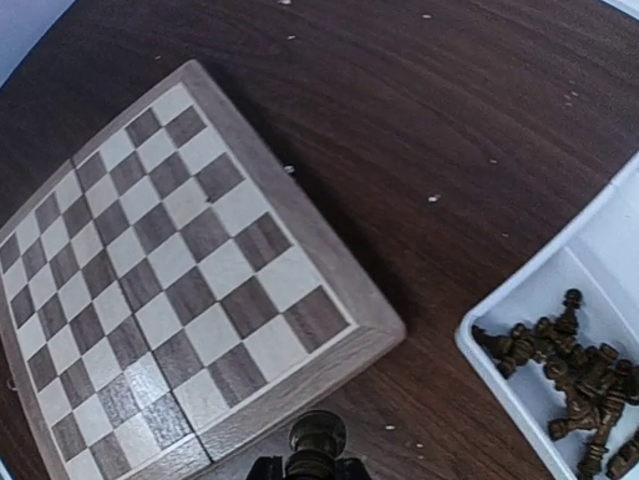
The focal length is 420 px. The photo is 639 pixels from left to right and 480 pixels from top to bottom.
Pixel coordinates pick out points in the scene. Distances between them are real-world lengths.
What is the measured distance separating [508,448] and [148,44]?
1.598 feet

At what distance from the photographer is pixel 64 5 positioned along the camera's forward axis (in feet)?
1.623

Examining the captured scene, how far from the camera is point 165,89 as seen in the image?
334mm

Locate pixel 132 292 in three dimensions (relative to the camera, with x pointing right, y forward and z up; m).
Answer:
(-0.131, 0.276, -0.036)

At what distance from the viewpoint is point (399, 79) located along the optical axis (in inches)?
12.43

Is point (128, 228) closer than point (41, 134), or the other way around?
point (128, 228)

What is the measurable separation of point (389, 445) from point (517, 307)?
4.57 inches

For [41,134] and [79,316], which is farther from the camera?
[41,134]

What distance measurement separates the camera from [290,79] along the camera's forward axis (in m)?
0.338

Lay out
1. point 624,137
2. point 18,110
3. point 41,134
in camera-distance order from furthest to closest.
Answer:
1. point 18,110
2. point 41,134
3. point 624,137

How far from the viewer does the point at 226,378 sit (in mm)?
244

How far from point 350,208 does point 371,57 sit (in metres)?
0.137

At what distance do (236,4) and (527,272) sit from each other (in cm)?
37.4

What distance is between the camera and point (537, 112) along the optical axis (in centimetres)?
28.3

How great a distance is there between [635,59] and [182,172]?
1.308 ft

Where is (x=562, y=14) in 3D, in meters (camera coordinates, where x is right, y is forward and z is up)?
(0.225, 0.307, 0.207)

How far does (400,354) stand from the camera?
0.252 m

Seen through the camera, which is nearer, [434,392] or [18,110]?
[434,392]

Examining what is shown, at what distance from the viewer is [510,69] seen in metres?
0.299

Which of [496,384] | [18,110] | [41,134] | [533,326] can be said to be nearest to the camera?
[496,384]

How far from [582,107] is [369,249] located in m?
0.205

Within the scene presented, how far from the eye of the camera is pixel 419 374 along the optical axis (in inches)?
9.68

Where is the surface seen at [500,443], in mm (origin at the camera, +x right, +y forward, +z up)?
(111, 221, -122)
